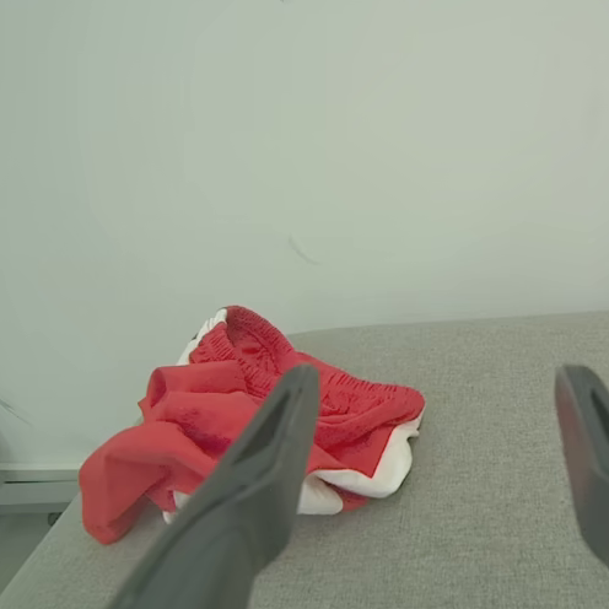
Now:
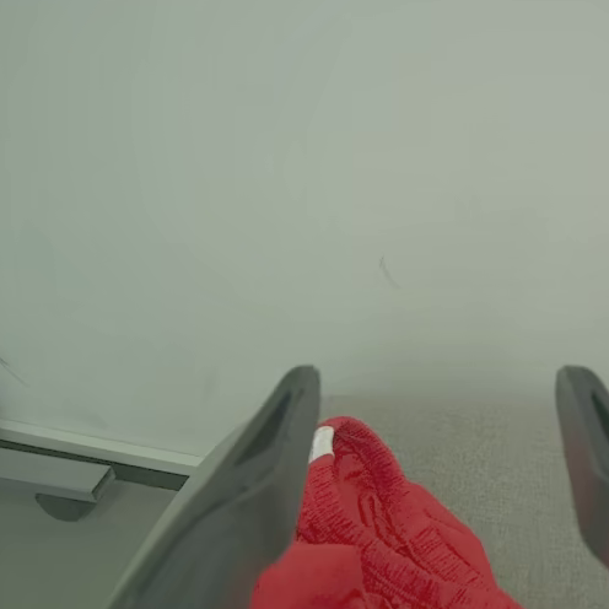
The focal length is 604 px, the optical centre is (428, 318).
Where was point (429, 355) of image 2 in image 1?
[338, 310]
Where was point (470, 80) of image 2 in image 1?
[309, 83]
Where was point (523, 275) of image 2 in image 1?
[390, 225]
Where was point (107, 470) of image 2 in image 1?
hidden
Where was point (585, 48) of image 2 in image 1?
[380, 43]
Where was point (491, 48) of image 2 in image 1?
[317, 58]
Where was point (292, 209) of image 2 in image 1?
[207, 211]
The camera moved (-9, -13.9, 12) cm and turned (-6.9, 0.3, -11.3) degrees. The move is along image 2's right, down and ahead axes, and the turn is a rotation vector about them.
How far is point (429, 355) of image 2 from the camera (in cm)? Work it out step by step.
In image 1: (338, 310)
Lens distortion: small
Corrected for the turn = (338, 310) rotated by (6.9, -0.3, 11.3) degrees = (344, 219)
Disparity in y = 219 - 355 = -136 px
Pixels from centre = 219 - 318 = -99 px
Depth = (focal length · move down - pixels from centre · move ahead) / disparity = (604 · (-13.9) - (-99) · 12) / (-136) = (-8395.6 - (-1188)) / (-136) = -7207.6 / (-136) = 53.0 cm
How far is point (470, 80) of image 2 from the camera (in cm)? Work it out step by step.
In image 1: (309, 83)
Lens distortion: small
Corrected for the turn = (309, 83) rotated by (6.9, -0.3, 11.3) degrees = (357, -26)
Disparity in x = 357 - 470 = -113 px
Pixels from centre = 357 - 428 = -71 px
Depth = (focal length · move right - pixels from centre · move ahead) / disparity = (604 · (-9) - (-71) · 12) / (-113) = (-5436 - (-852)) / (-113) = -4584 / (-113) = 40.6 cm
